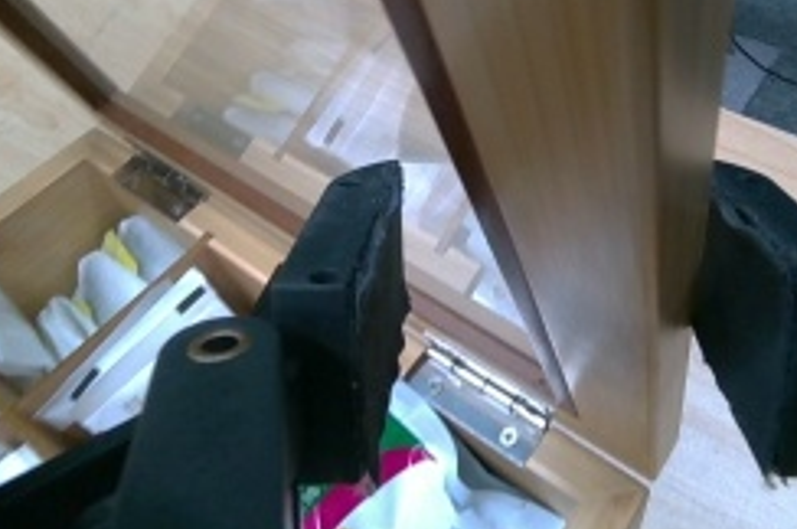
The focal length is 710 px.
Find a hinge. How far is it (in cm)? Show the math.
Location: (468, 396)
Edge pixels: (420, 363), (538, 440)
Apparent size = √((538 - 420)² + (440 - 363)²) = 141 px
True size ≈ 3.7 cm
Depth = focal length · true size / apparent size = 710 · 3.7 / 141 = 18.6 cm
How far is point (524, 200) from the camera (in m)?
0.08
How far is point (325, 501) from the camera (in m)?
0.18
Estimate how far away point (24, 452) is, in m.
0.19
